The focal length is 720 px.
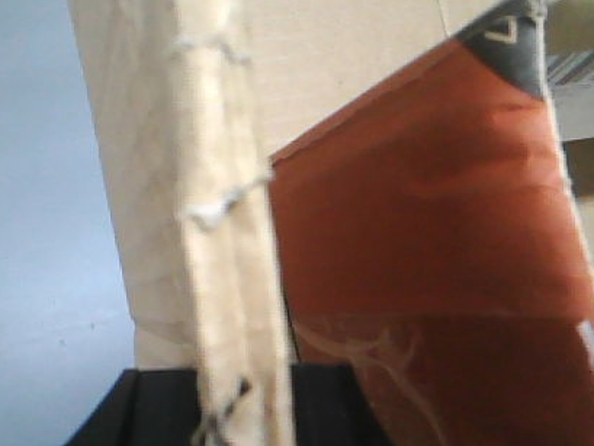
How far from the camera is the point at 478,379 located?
0.659ft

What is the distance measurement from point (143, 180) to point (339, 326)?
0.148 metres

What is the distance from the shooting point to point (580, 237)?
158mm

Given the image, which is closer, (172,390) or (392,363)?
(172,390)

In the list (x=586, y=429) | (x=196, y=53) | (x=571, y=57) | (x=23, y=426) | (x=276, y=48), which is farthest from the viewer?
(x=23, y=426)

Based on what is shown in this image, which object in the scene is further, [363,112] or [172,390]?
[363,112]

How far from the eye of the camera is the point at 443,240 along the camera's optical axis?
0.190 m

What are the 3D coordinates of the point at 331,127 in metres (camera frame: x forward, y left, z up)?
(0.233, -0.011, 0.031)

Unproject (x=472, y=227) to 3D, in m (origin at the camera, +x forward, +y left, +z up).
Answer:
(0.176, -0.041, -0.001)

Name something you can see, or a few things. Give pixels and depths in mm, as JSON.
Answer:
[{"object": "brown corrugated cardboard carton", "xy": [343, 21], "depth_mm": 303}]

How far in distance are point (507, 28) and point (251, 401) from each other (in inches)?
4.18

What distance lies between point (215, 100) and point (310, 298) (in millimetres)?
201

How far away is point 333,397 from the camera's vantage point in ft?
0.334

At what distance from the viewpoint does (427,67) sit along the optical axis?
17.2 centimetres

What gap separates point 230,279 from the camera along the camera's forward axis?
95 mm

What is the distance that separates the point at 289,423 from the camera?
91 millimetres

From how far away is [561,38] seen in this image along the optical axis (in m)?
0.197

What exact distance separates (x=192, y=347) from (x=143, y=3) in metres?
0.052
